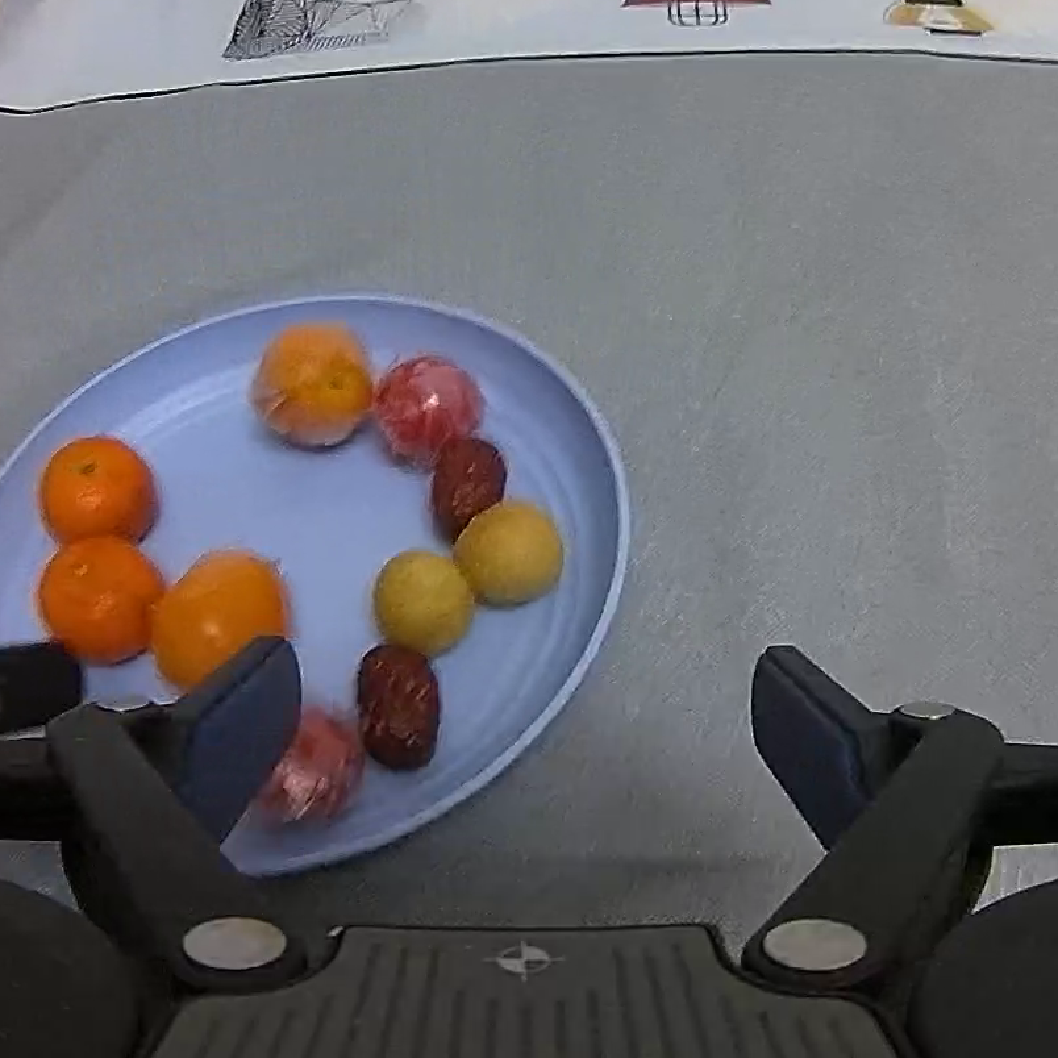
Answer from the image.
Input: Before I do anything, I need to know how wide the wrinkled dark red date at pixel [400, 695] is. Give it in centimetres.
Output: 2.0 centimetres.
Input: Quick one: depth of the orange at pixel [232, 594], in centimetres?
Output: 24.4 centimetres.
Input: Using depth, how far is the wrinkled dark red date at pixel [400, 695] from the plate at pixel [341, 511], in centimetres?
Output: 8.2 centimetres.
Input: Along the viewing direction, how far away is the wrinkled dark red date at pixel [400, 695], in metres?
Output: 0.232 metres.
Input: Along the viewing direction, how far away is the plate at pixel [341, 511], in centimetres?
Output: 30.0 centimetres.
